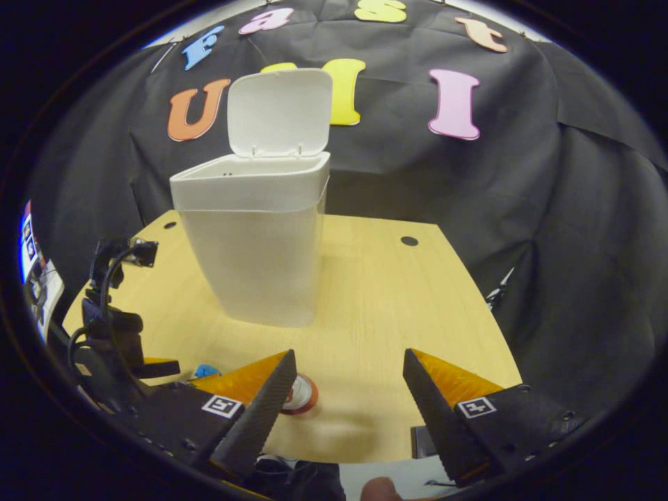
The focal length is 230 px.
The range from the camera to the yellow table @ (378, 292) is 46 cm.
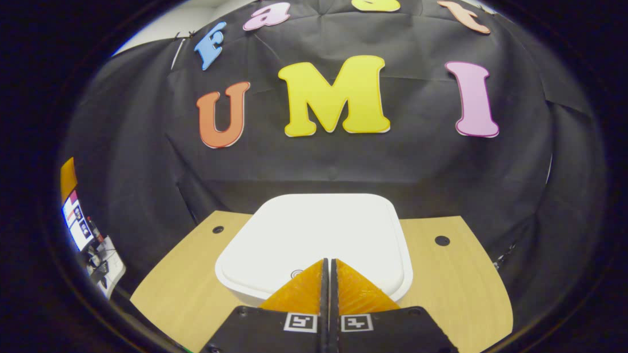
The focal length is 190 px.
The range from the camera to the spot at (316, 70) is 50 cm.
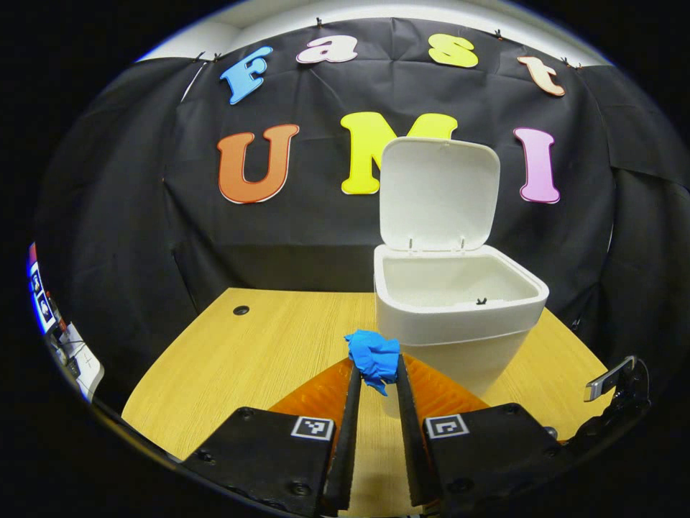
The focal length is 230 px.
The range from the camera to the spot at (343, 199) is 66 cm.
